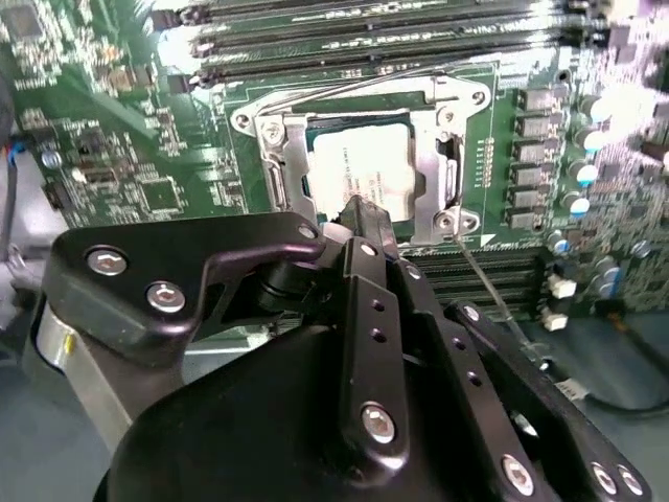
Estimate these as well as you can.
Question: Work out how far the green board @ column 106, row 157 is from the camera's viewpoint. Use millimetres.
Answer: Its depth is about 178 mm.

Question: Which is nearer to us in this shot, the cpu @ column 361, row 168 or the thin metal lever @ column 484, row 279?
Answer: The closer one is the cpu.

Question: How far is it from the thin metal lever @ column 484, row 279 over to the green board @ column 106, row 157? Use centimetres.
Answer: I'd say 18.4 cm.

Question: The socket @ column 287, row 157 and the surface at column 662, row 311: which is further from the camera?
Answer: The surface at column 662, row 311 is farther.

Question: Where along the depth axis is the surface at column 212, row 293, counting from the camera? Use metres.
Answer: 0.098 m.

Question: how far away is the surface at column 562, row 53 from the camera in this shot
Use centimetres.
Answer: It's roughly 15.4 cm from the lens.

